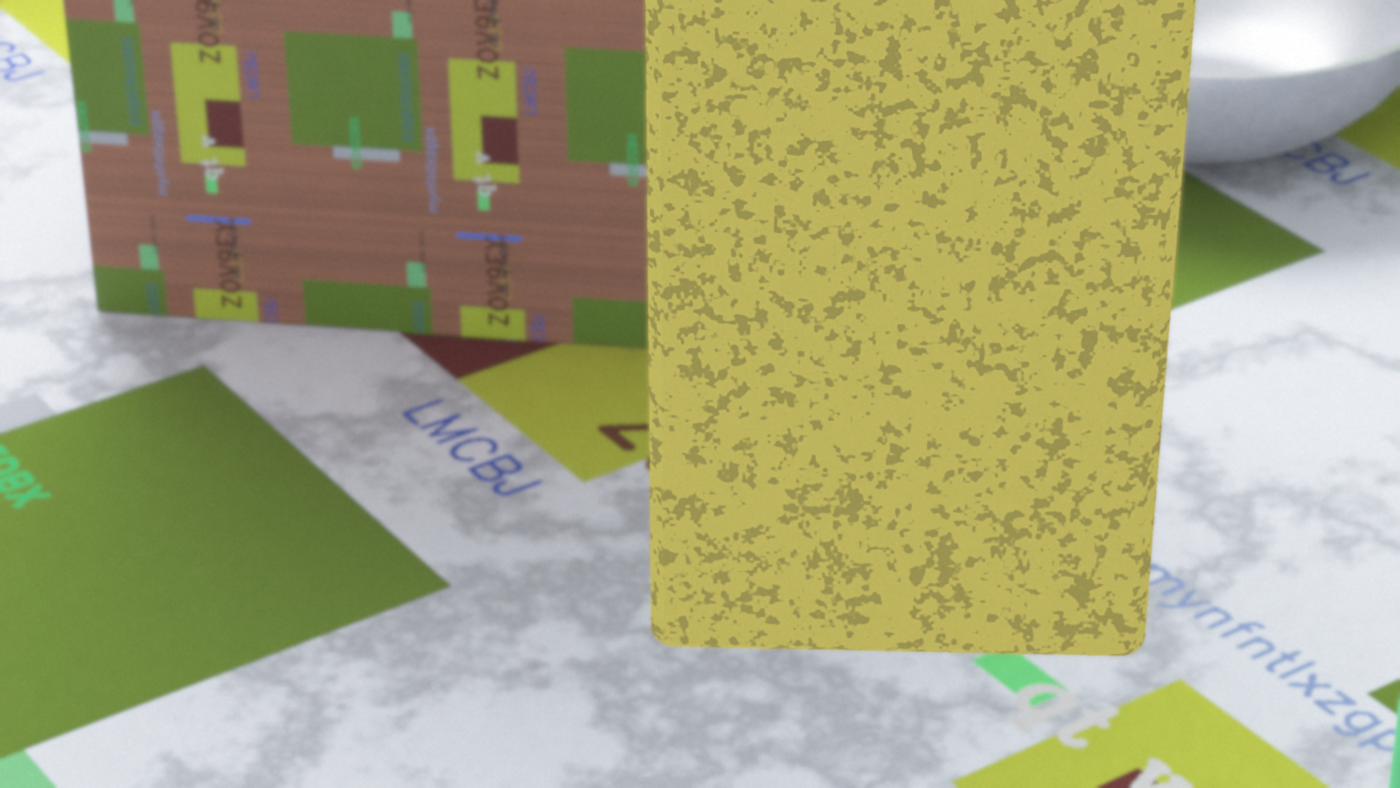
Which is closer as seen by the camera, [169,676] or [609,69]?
[169,676]

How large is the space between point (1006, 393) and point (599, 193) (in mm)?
491

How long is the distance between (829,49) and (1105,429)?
0.068 m

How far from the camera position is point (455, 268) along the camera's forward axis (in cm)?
98.2

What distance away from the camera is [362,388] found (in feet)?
3.187

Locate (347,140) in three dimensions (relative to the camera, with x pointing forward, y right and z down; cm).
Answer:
(96.6, -9.6, -6.9)

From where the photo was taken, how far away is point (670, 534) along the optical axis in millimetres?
494

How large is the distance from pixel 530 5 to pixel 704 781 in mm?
229

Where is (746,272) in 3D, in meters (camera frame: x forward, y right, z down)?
(0.472, 0.006, -0.016)

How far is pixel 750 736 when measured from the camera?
835mm

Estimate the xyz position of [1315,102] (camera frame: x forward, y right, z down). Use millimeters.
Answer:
(1032, 179, -85)

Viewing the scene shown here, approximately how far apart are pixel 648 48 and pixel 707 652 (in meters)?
0.421

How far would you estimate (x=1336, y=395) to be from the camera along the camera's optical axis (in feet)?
3.164

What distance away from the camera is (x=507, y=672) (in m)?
0.858

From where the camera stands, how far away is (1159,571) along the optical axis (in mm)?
893

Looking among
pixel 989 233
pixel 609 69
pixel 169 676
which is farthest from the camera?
pixel 609 69

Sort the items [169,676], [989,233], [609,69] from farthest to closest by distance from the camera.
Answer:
[609,69], [169,676], [989,233]

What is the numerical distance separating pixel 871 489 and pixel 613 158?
0.476 meters

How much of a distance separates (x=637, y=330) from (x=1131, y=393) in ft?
1.675

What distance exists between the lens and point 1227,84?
102.0 centimetres

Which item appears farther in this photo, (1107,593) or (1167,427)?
(1167,427)

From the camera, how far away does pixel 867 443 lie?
48.5 cm
